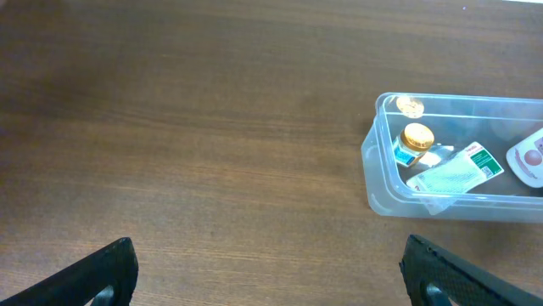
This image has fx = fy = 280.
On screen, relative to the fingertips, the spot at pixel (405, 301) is lower.
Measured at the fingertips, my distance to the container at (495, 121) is 40.4 centimetres.
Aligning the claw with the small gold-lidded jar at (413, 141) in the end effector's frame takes 18.2 centimetres to the right and 7.0 centimetres down.
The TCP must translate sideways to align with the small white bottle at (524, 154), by 34.3 centimetres to the right.
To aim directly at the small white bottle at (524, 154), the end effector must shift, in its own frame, down.
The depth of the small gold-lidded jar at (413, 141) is 35.5 centimetres.
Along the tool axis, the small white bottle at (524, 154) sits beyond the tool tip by 26.3 centimetres.
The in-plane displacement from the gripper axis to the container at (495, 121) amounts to 29.4 centimetres to the right and 4.9 centimetres down.
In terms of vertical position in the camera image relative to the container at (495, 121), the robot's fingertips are further down.
